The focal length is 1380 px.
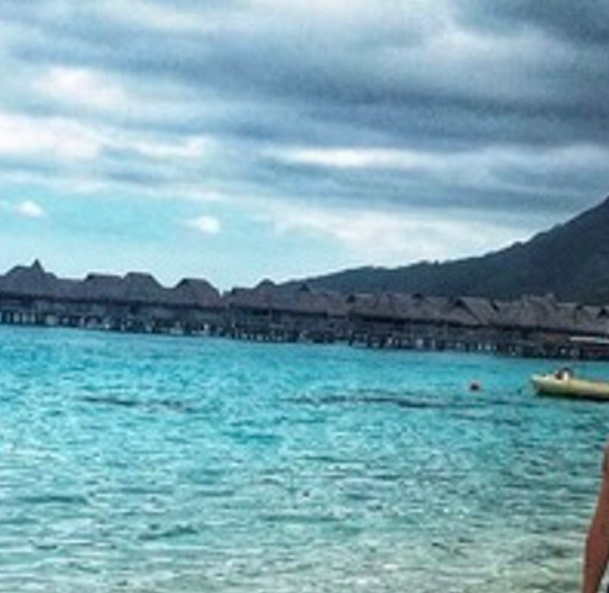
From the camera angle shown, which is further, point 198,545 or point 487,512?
point 487,512

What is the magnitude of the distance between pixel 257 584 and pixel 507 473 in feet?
46.5

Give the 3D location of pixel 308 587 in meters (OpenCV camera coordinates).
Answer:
(0.03, 2.65, 12.64)

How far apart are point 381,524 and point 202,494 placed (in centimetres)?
349

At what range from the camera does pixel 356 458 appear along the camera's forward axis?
93.7ft

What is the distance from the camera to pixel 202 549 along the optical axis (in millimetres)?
14733

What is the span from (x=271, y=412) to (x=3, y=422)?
12.7 meters

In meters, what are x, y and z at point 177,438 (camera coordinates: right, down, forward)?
(-2.83, 3.19, 30.91)

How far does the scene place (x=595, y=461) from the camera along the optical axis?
30482 mm

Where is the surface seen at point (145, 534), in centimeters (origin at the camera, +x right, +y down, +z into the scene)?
(-178, 267, 1556)

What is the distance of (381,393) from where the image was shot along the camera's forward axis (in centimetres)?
5903

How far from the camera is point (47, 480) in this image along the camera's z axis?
68.3 ft

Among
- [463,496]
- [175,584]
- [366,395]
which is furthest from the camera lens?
[366,395]

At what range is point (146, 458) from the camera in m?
25.7

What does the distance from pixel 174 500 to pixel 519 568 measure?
6.31 m

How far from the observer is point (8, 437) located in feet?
92.8

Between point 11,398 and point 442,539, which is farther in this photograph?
point 11,398

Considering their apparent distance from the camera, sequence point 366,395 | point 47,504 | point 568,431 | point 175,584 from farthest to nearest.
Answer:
point 366,395 > point 568,431 > point 47,504 > point 175,584

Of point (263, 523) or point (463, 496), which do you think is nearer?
point (263, 523)

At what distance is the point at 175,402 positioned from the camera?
148 feet

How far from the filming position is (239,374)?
236ft

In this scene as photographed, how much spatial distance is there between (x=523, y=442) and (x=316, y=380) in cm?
3395

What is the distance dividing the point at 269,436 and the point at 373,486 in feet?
34.8
